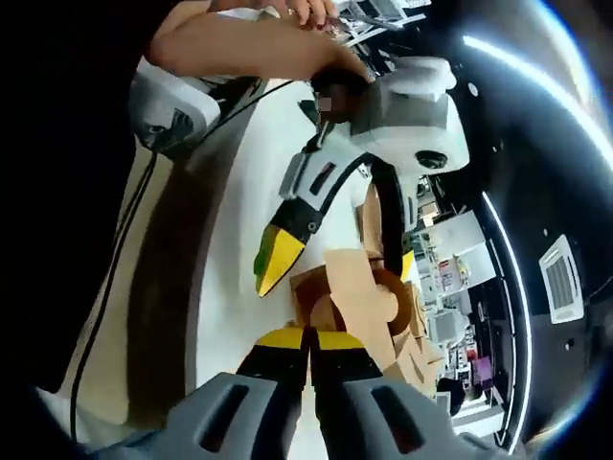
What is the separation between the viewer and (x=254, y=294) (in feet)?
0.511

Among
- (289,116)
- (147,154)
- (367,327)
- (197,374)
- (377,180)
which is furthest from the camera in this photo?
(289,116)

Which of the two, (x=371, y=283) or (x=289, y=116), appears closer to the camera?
(x=371, y=283)

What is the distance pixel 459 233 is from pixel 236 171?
484.5 centimetres

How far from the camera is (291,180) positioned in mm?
124

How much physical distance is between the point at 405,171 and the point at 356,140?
0.056 metres

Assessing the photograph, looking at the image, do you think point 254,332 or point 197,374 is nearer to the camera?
point 197,374

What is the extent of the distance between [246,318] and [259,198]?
11.9cm

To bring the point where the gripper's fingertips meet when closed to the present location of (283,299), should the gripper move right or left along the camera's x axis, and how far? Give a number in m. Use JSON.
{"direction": "left", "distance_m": 0.037}

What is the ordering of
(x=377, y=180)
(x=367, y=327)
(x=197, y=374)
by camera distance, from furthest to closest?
(x=377, y=180) > (x=367, y=327) > (x=197, y=374)

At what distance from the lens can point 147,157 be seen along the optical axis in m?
0.202

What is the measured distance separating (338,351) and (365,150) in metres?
0.126

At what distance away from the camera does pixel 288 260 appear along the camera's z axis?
0.414 ft

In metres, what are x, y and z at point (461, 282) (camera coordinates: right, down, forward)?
(2.872, 0.984, 2.944)

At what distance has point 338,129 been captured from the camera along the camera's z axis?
12.3 cm

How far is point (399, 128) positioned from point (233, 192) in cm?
14.9

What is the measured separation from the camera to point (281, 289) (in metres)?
0.182

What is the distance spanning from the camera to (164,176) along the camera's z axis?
218mm

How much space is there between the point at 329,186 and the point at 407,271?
0.129 metres

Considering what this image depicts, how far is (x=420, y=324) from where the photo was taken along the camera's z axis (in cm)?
26.1

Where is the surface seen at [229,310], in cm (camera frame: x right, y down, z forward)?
(-6.0, 5.9, 13.2)

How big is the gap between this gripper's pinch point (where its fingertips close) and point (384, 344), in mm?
59

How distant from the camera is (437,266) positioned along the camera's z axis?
3.220m

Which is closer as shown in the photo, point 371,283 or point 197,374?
point 197,374

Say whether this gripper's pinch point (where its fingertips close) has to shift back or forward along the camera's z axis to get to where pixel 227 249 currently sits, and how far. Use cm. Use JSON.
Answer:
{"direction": "forward", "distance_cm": 2.3}

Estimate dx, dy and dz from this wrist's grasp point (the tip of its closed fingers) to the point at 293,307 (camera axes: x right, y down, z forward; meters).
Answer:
(-0.028, 0.019, 0.058)

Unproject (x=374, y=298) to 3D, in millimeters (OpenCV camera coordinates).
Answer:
(50, 54, 147)
